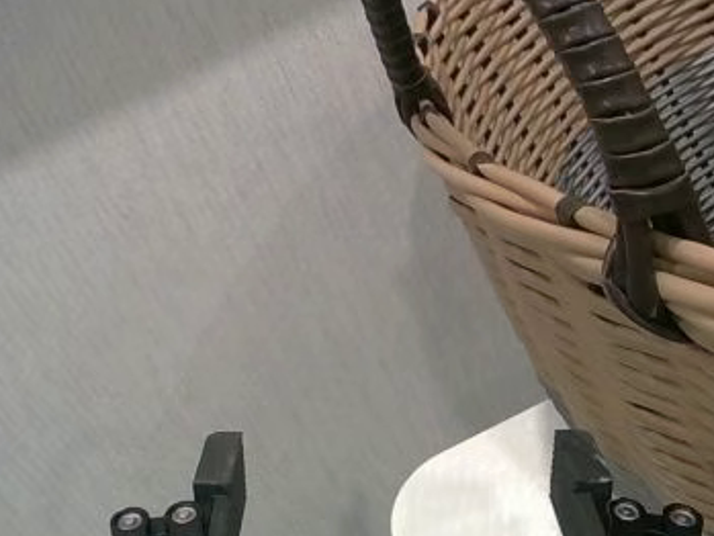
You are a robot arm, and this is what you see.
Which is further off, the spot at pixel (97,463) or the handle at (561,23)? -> the spot at pixel (97,463)
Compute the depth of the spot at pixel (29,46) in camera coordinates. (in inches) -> 17.8 in
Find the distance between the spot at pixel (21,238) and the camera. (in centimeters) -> 50.2 cm
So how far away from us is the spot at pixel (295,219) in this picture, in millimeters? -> 552 mm
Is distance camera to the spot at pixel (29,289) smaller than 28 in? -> yes
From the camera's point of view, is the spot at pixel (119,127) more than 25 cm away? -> yes
